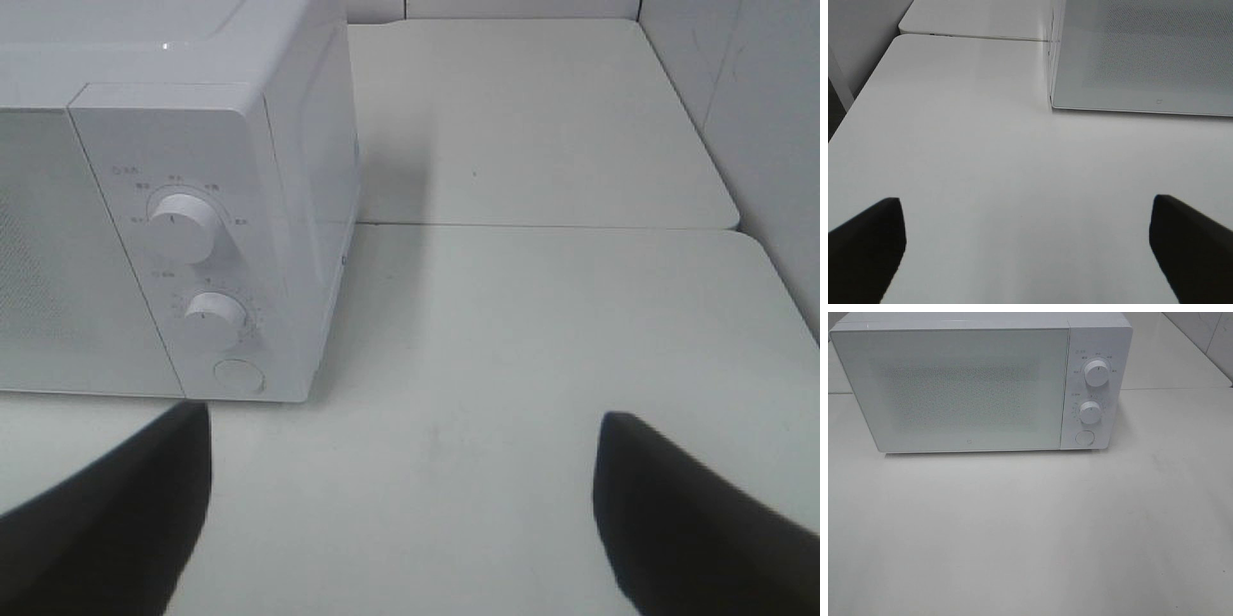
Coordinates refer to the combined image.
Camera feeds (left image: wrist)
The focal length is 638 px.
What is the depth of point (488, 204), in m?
0.668
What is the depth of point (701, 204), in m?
0.652
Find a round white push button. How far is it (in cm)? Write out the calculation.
Position in the image: (237, 377)
Endpoints: (215, 376), (263, 376)
Apparent span = 263 - 215 = 48 px
True span ≈ 3.4 cm
Depth = focal length * true span / apparent span = 638 * 3.4 / 48 = 45.2 cm
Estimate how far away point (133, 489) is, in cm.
8.8
